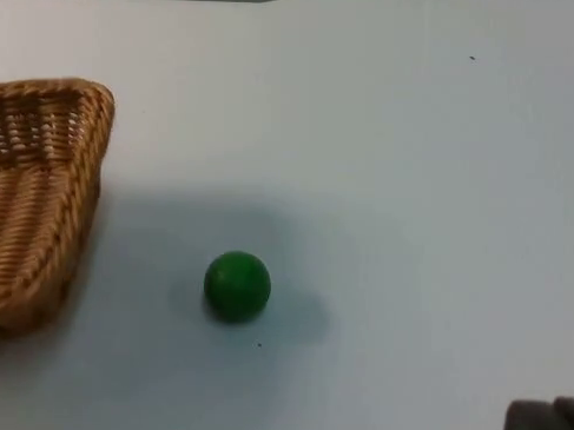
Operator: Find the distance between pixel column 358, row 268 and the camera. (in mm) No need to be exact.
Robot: From the look of it, pixel column 358, row 268 is 505 millimeters from the camera.
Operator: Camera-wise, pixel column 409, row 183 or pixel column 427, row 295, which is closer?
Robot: Comparing pixel column 409, row 183 with pixel column 427, row 295, the nearer to the camera is pixel column 427, row 295.
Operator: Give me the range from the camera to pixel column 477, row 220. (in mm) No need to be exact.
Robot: The camera is separated from pixel column 477, row 220 by 538 millimeters.
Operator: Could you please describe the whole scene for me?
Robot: A green ball rests on a plain, pale surface, with a soft shadow around it. Part of a brown woven basket is visible at the left edge. Dark objects also peek in at the top edge and the bottom right corner.
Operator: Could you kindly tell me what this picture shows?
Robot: The picture shows a green ball on a pale surface beside a partly visible brown woven basket.
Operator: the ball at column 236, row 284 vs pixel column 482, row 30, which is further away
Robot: Ranking the ball at column 236, row 284 and pixel column 482, row 30 by depth, the farther comes out as pixel column 482, row 30.
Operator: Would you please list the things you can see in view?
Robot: A green ball, a brown woven basket, a pale surface, and partly visible dark objects at the edges.
